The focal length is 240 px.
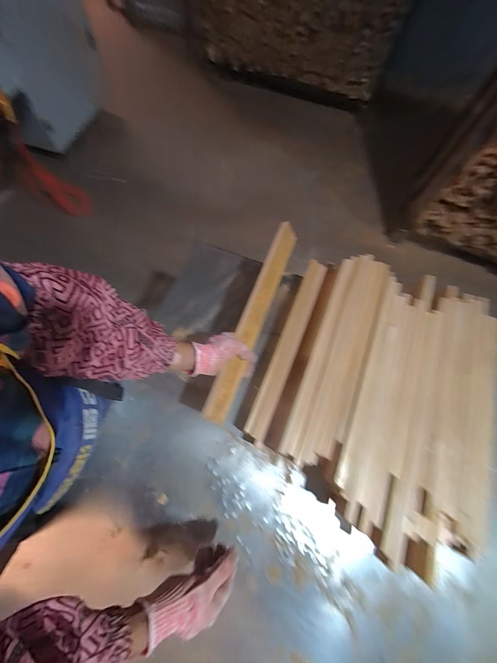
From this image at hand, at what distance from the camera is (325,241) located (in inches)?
66.47

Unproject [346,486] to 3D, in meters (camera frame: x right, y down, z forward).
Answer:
(0.177, 0.279, 0.440)

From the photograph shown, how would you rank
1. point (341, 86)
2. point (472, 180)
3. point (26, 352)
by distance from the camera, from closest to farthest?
point (26, 352), point (472, 180), point (341, 86)

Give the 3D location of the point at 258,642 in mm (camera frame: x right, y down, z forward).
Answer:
(19, 556, 435)

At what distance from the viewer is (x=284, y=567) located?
475 millimetres

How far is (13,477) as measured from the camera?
20.0 cm

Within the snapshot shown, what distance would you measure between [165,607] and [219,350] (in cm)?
36.5

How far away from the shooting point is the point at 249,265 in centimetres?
72.6

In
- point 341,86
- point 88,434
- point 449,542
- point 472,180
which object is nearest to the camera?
point 88,434

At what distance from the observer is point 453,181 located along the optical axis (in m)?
1.27

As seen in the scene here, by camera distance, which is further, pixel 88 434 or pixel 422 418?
pixel 422 418

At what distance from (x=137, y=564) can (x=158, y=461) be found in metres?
0.17

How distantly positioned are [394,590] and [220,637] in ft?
1.11

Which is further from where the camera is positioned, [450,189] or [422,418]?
[450,189]

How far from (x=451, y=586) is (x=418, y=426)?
32.1 cm

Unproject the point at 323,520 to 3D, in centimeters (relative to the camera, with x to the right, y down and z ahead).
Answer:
(16.0, 40.1, 51.8)

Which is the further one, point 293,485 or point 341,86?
point 341,86

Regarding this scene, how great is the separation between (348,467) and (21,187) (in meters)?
1.97

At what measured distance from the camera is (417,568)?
45.9 cm

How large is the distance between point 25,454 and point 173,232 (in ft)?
5.21

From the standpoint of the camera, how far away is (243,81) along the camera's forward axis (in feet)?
5.79

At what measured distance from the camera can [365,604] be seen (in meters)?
0.46

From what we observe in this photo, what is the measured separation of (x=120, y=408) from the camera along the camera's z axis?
570 millimetres
